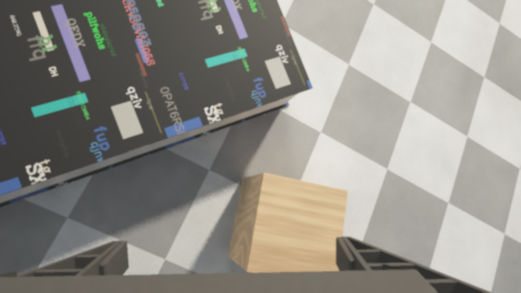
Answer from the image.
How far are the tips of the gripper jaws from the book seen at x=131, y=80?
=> Roughly 73 mm
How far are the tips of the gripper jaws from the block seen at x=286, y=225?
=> Roughly 23 mm
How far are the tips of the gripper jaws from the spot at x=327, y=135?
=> Roughly 86 mm
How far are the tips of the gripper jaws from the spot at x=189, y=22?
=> Roughly 91 mm
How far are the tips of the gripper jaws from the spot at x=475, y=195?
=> Roughly 159 mm
